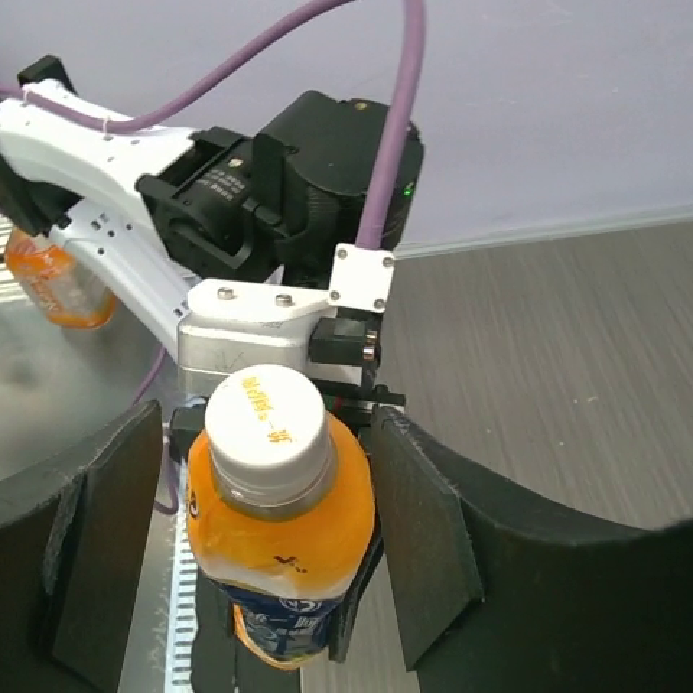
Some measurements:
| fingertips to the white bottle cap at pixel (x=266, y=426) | 2 cm. |
